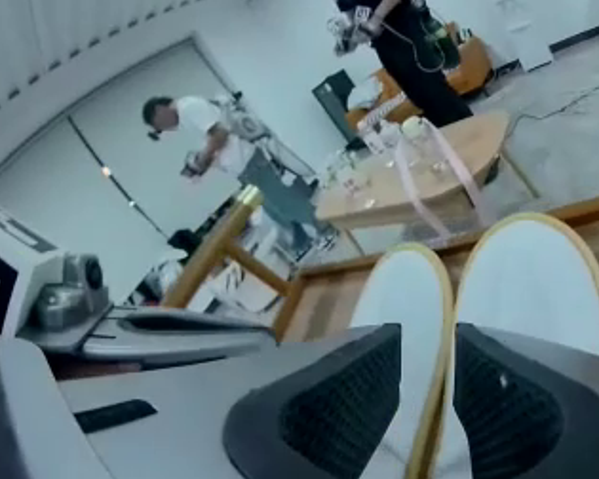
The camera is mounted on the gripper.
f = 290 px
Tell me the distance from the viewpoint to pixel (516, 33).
Seen from the camera, pixel (516, 33) lies at a depth of 157.1 cm.
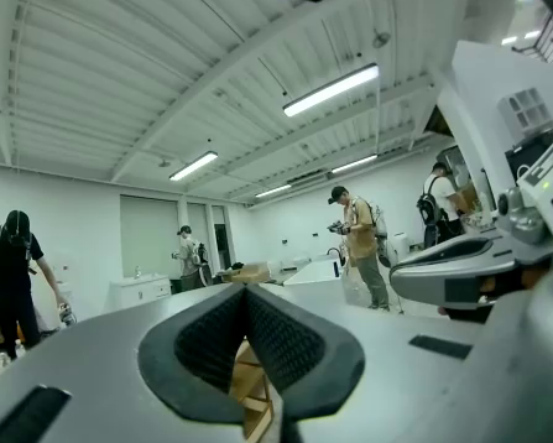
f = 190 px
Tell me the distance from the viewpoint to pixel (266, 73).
Seen from the camera, pixel (266, 73) lies at a depth of 164.6 cm.
